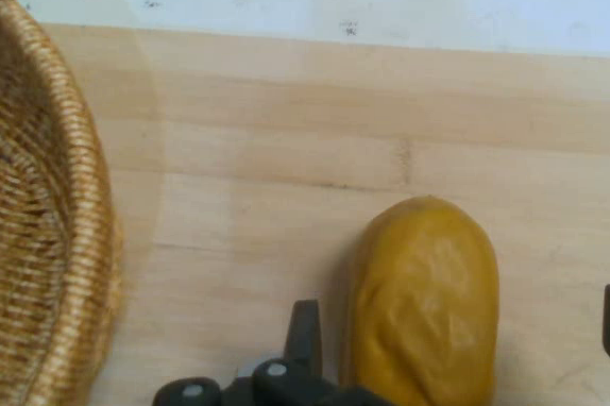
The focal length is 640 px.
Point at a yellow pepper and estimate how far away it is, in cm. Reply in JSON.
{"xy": [425, 307], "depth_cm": 20.6}
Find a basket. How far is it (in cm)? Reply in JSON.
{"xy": [48, 271], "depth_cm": 26.3}
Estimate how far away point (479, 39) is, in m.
0.30
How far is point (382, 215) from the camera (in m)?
0.24
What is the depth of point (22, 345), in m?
0.26
